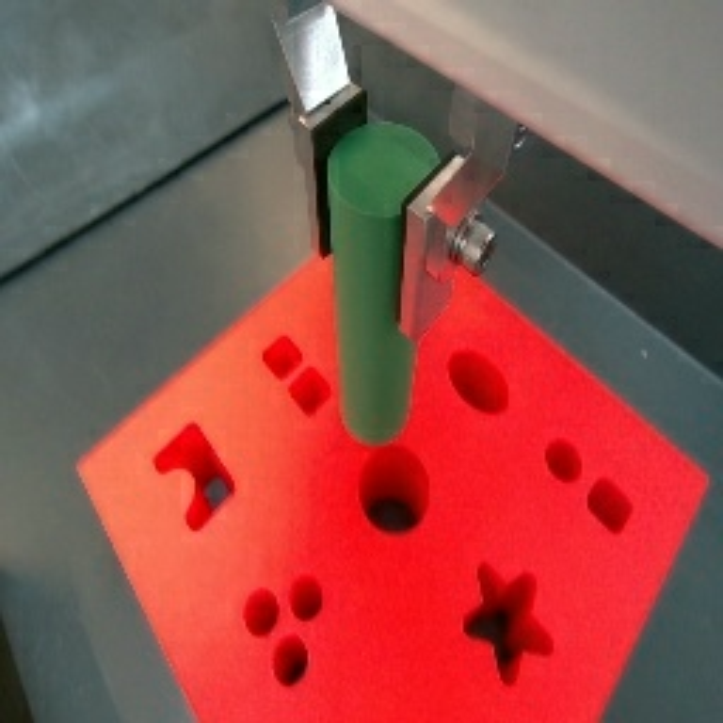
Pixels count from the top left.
- Depth estimate for the surface at (362, 625), please. [cm]
= 19
- I'd like the distance from the camera to the surface at (218, 29). [cm]
= 43
- Distance from the surface at (631, 611) to the surface at (218, 29)? [cm]
= 48
